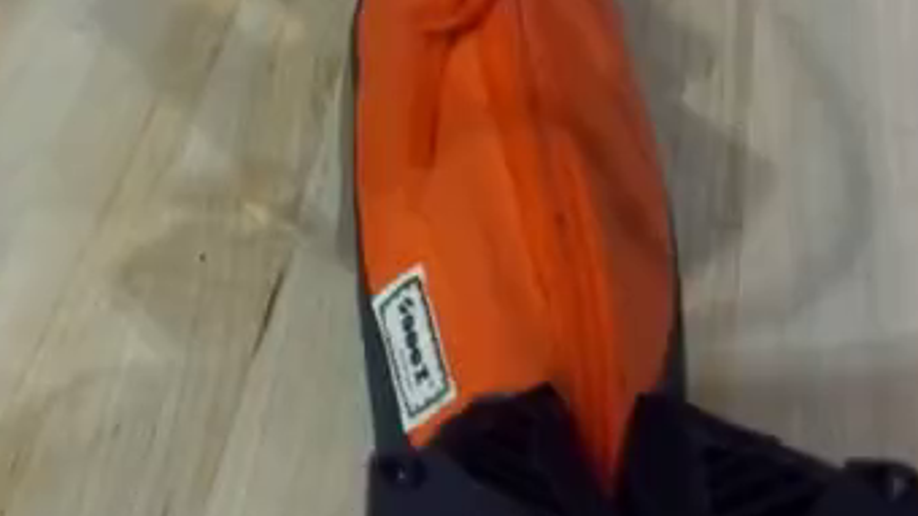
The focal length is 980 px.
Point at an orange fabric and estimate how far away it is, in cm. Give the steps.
Pixel: (511, 190)
Edges: (356, 177), (655, 150)
Size in the image = √((655 − 356)² + (177 − 150)²) = 300 px
True size ≈ 6.7 cm
Distance from the camera = focal length × true size ÷ size in the image = 980 × 6.7 ÷ 300 = 21.9 cm
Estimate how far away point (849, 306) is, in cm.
28.1
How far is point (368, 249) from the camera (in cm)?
22.7
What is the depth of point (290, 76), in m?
0.35
